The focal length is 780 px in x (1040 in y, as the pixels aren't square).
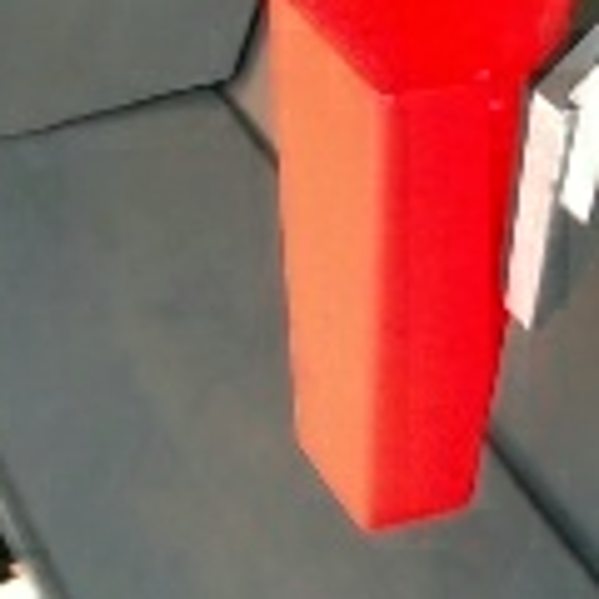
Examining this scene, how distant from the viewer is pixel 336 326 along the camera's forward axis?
0.144 m

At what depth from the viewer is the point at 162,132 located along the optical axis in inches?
20.09

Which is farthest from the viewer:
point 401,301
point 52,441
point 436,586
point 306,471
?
point 52,441

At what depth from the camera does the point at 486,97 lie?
0.107m

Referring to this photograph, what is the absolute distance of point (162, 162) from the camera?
1.646 ft

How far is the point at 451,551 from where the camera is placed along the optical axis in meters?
0.377

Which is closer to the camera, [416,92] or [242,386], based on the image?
[416,92]

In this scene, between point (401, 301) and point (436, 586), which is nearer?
point (401, 301)

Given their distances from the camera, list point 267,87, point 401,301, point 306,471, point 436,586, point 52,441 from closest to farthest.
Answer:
1. point 401,301
2. point 436,586
3. point 306,471
4. point 52,441
5. point 267,87

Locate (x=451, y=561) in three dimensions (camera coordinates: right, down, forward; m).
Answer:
(0.075, 0.097, 0.375)

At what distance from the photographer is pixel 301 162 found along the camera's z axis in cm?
13.1

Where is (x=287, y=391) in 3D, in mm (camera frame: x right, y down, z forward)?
(-6, 38, 426)

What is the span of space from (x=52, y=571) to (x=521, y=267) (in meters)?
0.354

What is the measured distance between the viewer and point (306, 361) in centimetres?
16.1

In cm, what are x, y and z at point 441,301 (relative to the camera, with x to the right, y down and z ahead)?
(2.5, 0.0, 13.2)

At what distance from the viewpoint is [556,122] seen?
0.101m

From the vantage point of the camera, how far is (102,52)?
503 millimetres

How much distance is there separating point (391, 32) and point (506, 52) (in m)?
0.016

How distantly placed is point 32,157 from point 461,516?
324 mm

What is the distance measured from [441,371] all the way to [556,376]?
9.95 inches

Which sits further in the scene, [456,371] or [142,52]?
[142,52]

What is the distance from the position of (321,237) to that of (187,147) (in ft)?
1.245

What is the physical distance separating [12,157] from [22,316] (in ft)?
0.307
